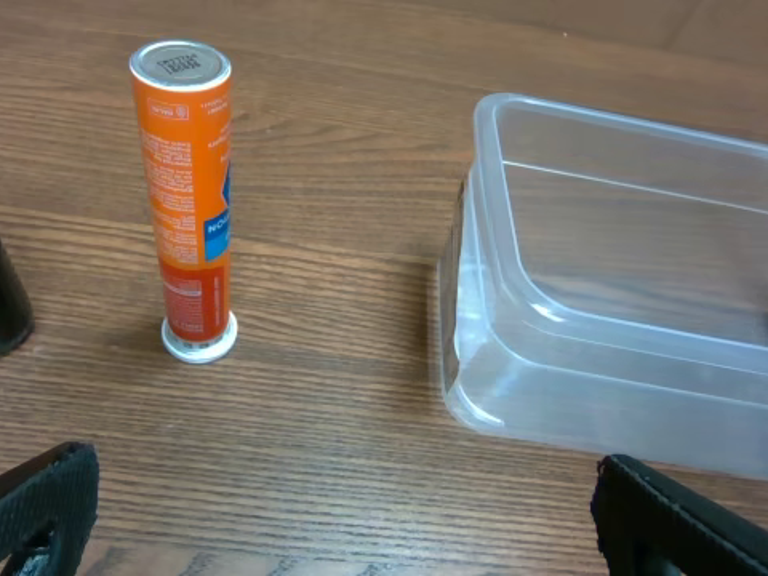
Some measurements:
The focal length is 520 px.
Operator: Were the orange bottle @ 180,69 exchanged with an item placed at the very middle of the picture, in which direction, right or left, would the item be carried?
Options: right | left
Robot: left
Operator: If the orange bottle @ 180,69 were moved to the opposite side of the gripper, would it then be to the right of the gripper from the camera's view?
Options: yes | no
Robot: yes
